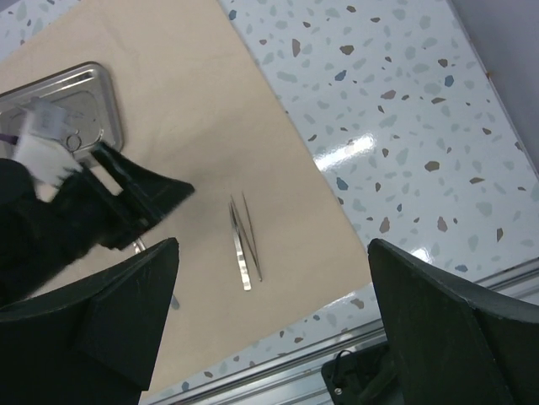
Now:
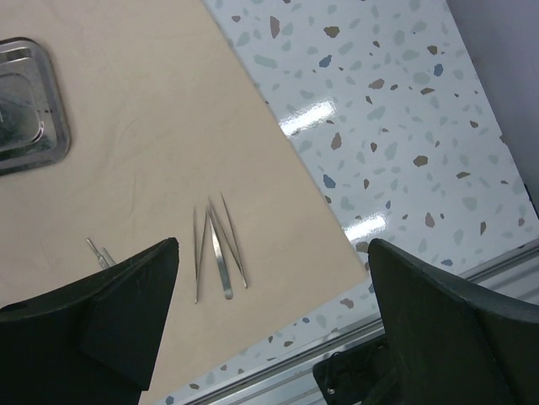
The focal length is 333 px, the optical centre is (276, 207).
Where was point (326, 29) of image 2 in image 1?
[341, 48]
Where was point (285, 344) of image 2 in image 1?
[296, 340]
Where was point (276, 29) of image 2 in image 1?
[297, 49]
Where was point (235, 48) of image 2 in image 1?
[261, 66]
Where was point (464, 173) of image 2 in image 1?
[478, 178]
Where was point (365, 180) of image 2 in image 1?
[377, 184]
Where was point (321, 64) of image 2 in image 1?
[336, 78]
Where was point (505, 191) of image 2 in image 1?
[523, 197]
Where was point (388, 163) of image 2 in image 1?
[400, 168]
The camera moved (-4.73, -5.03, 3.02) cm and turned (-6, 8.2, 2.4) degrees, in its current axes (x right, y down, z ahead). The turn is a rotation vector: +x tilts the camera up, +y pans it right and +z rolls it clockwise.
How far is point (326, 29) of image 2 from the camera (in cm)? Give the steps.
Match in image 1: (341, 48)
Lens distortion: small
Corrected for the turn = (341, 48) rotated by (6, -8.2, -2.4) degrees = (287, 4)
Parallax in x = 287 − 326 = -39 px
Pixels from centre = 287 − 276 = 11 px
Depth = (focal length × move right − pixels from centre × move ahead) ÷ parallax = (333 × (-4.73) − 11 × 3.02) ÷ (-39) = (-1575.09 − 33.22) ÷ (-39) = -1608.31 ÷ (-39) = 41.2 cm
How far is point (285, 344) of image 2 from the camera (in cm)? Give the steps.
Match in image 1: (296, 340)
Lens distortion: small
Corrected for the turn = (296, 340) rotated by (6, -8.2, -2.4) degrees = (253, 301)
Parallax in y = 301 − 344 = -43 px
Pixels from centre = 301 − 207 = 94 px
Depth = (focal length × move down − pixels from centre × move ahead) ÷ parallax = (333 × (-5.03) − 94 × 3.02) ÷ (-43) = (-1674.99 − 283.88) ÷ (-43) = -1958.87 ÷ (-43) = 45.6 cm
